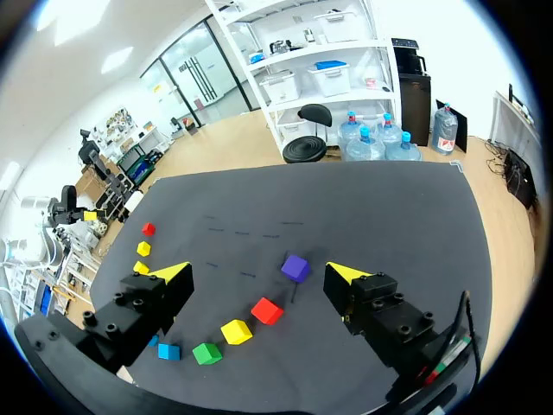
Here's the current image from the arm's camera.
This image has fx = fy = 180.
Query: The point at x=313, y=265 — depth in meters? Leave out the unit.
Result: 0.27
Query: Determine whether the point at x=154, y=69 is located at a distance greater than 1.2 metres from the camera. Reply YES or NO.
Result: YES
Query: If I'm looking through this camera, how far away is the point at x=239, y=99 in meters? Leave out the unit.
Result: 3.38
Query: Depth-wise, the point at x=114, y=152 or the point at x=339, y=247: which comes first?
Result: point at x=339, y=247
